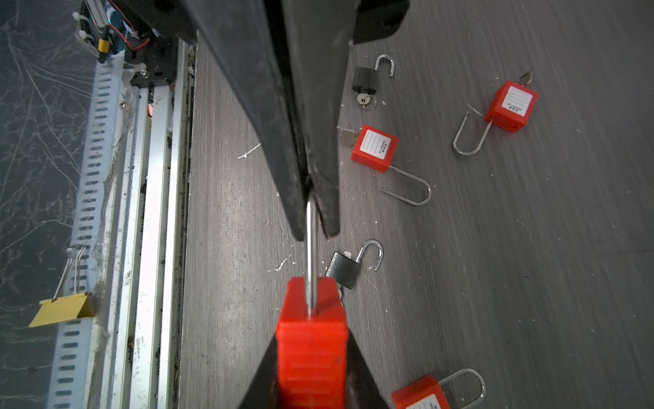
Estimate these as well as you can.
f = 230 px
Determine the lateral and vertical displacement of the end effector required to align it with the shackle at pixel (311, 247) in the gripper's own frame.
right: 0.0 in and up: 1.7 in
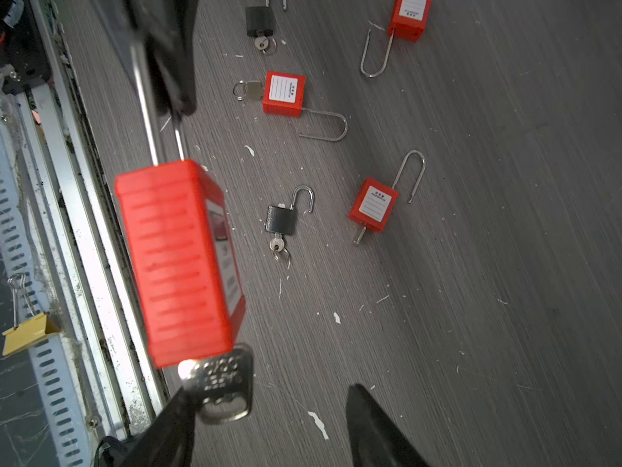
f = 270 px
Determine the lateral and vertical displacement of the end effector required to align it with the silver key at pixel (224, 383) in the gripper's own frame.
left: 0.5 in and up: 0.6 in
